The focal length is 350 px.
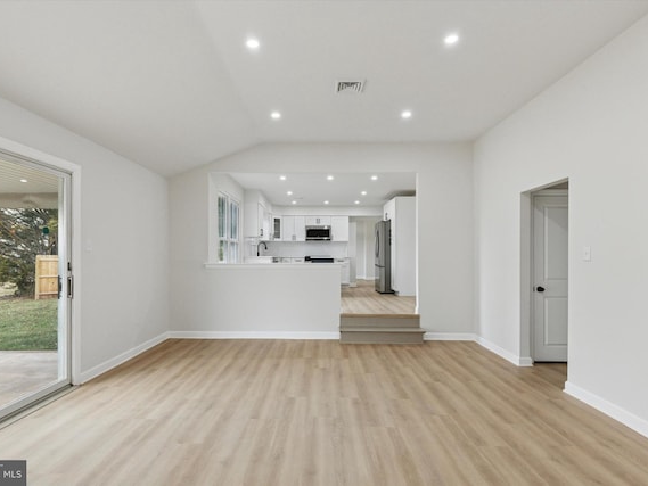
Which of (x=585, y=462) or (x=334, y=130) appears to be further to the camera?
(x=334, y=130)

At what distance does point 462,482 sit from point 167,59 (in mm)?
3437

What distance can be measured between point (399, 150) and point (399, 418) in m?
3.63

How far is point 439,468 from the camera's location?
2.03m

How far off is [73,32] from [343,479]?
3122 mm

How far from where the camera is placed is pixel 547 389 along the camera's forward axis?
323 cm

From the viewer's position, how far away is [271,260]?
7514mm

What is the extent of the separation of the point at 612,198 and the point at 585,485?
1.99m

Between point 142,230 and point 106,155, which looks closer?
point 106,155

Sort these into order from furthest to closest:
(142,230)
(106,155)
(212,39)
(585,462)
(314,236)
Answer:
(314,236)
(142,230)
(106,155)
(212,39)
(585,462)

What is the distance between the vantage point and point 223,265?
16.3 ft

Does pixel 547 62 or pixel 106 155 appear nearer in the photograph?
pixel 547 62

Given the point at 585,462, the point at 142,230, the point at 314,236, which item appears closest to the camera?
the point at 585,462

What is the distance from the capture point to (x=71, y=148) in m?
3.12

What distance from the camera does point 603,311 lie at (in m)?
2.79

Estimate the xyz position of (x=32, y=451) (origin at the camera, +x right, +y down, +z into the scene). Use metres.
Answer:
(-1.81, 1.30, 2.08)

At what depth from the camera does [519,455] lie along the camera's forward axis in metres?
2.18

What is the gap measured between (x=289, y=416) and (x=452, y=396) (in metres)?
1.44

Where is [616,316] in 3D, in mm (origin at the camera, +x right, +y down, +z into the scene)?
(2186, 555, 2667)

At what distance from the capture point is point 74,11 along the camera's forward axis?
6.51 ft

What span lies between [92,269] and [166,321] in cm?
175

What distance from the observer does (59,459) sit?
2014mm

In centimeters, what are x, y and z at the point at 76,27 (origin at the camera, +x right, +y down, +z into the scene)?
(-154, -133, 209)
